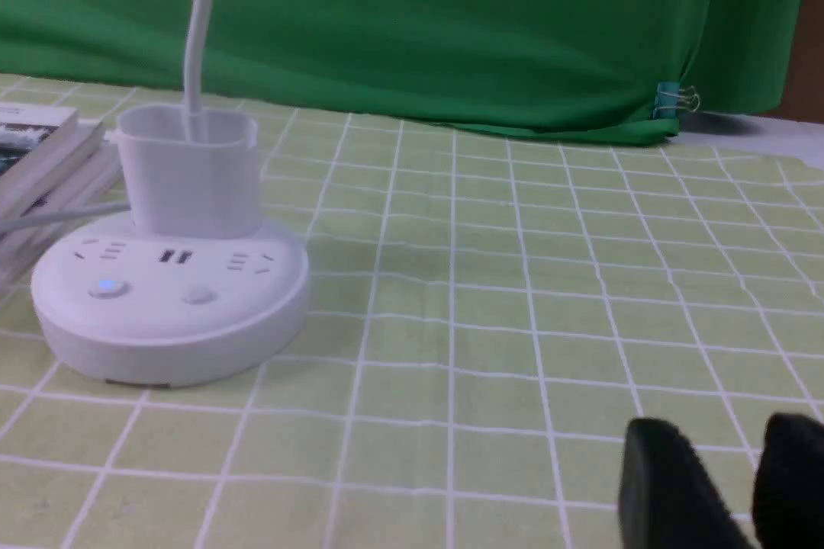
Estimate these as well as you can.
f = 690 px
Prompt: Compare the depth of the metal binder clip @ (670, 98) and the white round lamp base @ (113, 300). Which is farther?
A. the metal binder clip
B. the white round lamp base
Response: A. the metal binder clip

